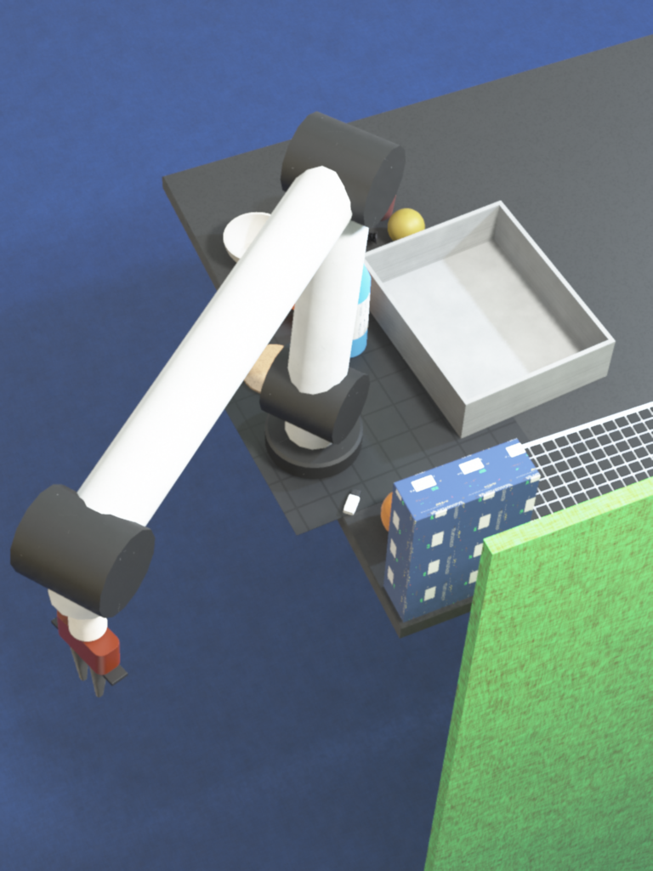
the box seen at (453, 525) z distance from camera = 6.7 feet
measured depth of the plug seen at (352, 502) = 7.5 feet
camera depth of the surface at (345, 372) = 7.2 feet
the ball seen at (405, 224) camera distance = 8.3 feet
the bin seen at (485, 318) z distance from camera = 8.1 feet
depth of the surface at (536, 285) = 8.2 feet
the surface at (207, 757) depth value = 10.0 feet
